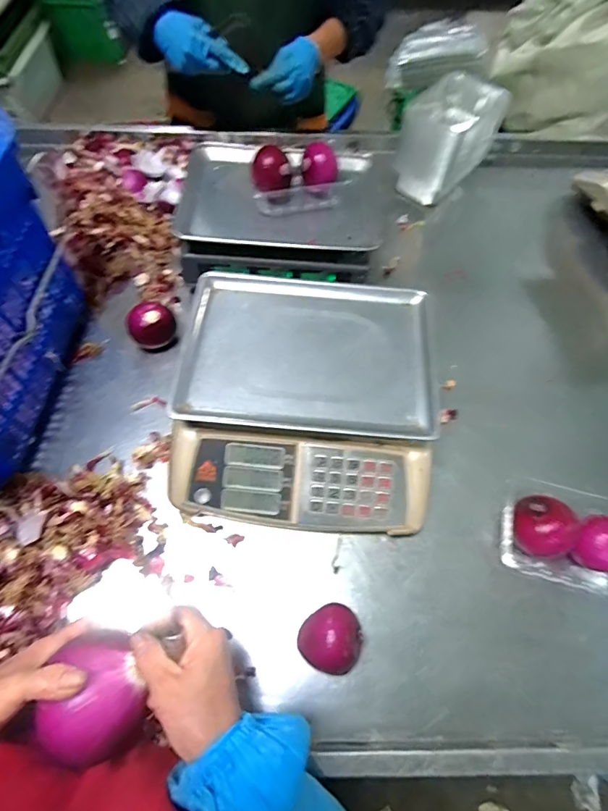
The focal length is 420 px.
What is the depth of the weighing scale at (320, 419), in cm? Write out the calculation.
Endpoints: (169, 404), (439, 404)
Actual span ≈ 38.1 cm
Span in the image = 439 − 169 = 270 px
Distance from the camera = focal length × actual span ÷ span in the image = 420 × 38.1 ÷ 270 = 59.3 cm
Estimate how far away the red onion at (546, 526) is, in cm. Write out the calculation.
Endpoints: (512, 525), (579, 525)
Actual span ≈ 8.7 cm
Span in the image = 579 − 512 = 67 px
Distance from the camera = focal length × actual span ÷ span in the image = 420 × 8.7 ÷ 67 = 54.5 cm
